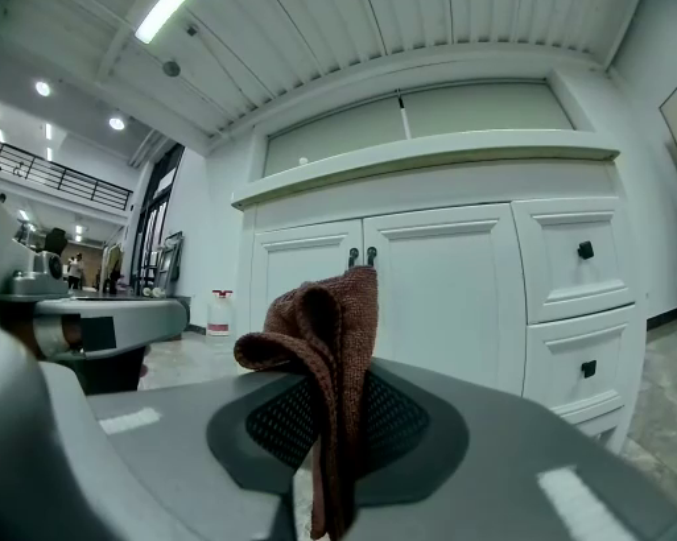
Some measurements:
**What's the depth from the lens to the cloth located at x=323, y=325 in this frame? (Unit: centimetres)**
Roughly 9 centimetres.

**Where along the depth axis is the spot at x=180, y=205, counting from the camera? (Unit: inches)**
Depth: 113 inches.

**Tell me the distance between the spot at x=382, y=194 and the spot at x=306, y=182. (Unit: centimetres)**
Roughly 18 centimetres.

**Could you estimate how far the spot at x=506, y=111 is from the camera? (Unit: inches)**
Estimated at 47 inches.

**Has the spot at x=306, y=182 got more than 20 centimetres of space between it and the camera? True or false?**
true

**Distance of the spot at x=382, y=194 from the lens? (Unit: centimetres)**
The depth is 39 centimetres.

